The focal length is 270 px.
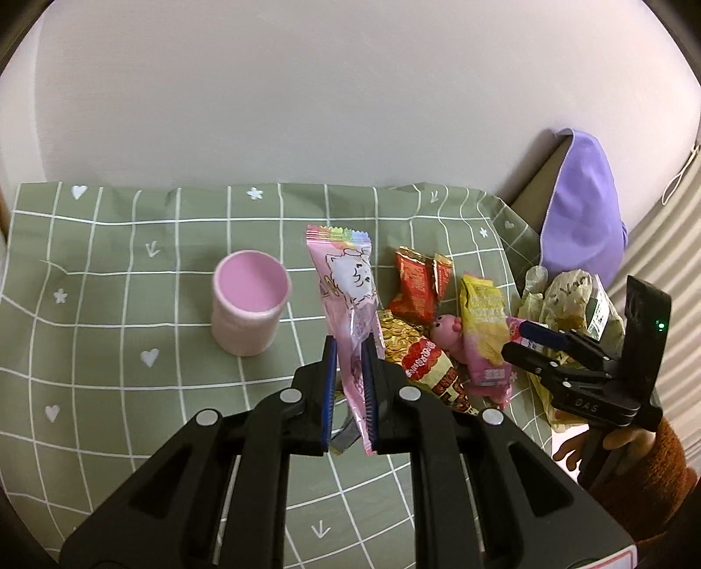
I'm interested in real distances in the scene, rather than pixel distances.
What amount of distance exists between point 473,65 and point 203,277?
1.054 feet

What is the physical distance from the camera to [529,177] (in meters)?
0.34

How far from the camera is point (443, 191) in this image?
0.28 m

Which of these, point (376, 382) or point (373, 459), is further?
point (373, 459)

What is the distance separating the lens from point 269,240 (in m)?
0.24

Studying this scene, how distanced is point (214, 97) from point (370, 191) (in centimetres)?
16.9

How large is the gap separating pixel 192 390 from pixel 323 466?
0.11 m

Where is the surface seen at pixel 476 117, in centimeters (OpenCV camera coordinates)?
(14.0, -17.9, 23.1)

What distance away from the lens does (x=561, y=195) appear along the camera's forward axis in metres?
0.29

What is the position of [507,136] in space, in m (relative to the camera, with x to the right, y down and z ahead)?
(0.201, -0.182, 0.260)

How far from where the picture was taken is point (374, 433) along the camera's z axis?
0.07 metres

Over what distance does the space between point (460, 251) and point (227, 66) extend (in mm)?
301

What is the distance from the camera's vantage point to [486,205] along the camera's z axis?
345 millimetres

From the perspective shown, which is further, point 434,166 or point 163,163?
point 434,166

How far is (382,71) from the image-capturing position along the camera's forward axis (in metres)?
0.17

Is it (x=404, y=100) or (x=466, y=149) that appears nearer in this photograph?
(x=404, y=100)

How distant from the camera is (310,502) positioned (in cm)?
14.2

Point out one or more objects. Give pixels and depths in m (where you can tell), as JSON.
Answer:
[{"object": "green grid tablecloth", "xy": [110, 372]}, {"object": "pink wrapper", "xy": [351, 297], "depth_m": 0.120}, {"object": "plain pale wall", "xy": [306, 96], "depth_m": 0.179}, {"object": "pink cup", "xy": [249, 303], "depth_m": 0.149}]
